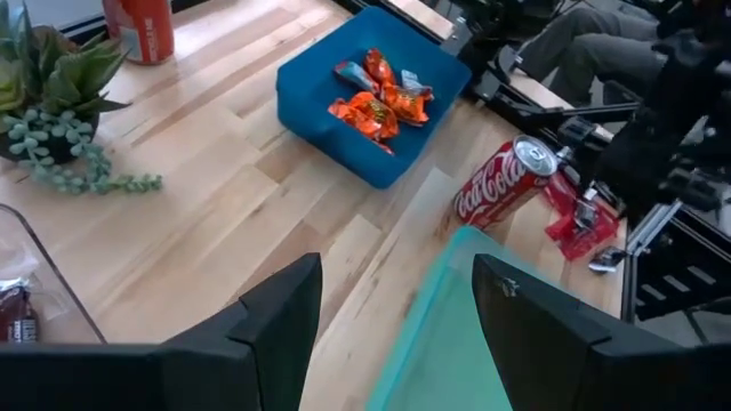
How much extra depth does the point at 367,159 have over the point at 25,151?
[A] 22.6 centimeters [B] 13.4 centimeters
B
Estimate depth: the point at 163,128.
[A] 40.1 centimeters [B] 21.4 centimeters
A
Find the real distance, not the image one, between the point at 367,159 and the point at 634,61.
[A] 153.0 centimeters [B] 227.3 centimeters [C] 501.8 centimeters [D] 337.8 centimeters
A
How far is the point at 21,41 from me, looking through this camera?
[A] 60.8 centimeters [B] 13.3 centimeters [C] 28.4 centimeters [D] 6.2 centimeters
C
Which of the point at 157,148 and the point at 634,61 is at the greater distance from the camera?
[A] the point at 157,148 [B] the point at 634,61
B
